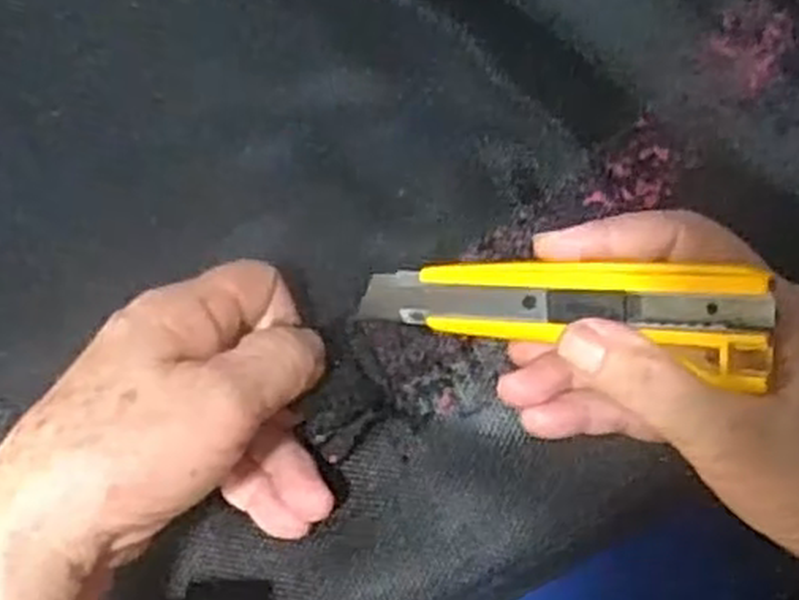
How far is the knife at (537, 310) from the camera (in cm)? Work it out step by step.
Edges: (357, 310), (773, 329)
Physical size across the view ~ 14.3 cm
Size in the image = sqrt((773 - 357)**2 + (329 - 310)**2) = 416 px
Focal length ~ 940 px
Depth = focal length * physical size / size in the image = 940 * 14.3 / 416 = 32.3 cm
